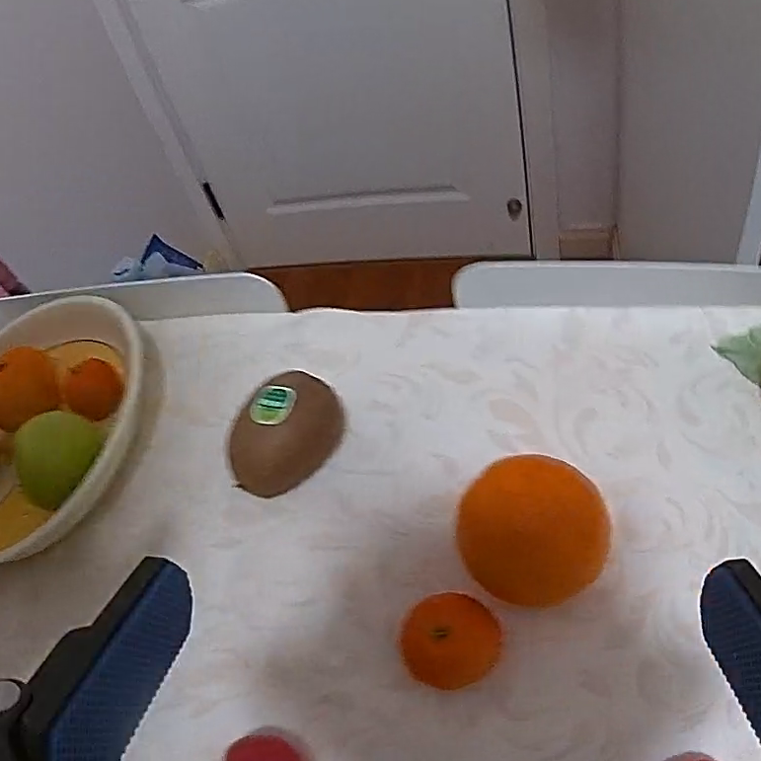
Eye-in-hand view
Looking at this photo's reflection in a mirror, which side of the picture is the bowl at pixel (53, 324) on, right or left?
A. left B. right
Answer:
B
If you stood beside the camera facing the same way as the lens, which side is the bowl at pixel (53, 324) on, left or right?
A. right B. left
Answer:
B
